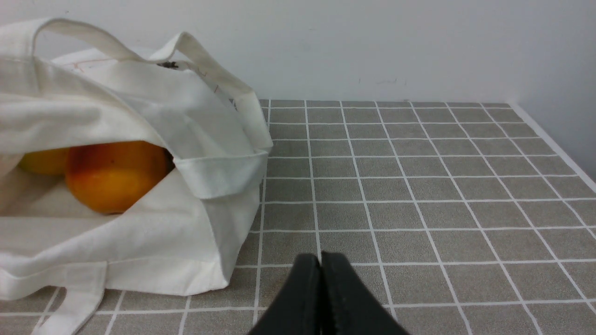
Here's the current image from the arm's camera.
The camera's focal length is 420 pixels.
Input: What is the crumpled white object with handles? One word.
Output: Bag
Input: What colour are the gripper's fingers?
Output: Black
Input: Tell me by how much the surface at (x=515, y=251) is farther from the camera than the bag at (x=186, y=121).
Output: 10.2 centimeters
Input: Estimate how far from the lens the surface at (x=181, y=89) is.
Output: 28.0 centimeters
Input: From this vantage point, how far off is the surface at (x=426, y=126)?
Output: 55.3 centimeters
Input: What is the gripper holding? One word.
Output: Nothing
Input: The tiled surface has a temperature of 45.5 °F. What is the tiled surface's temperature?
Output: 45.5 °F
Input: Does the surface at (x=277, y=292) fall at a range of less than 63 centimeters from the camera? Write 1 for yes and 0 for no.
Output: 1
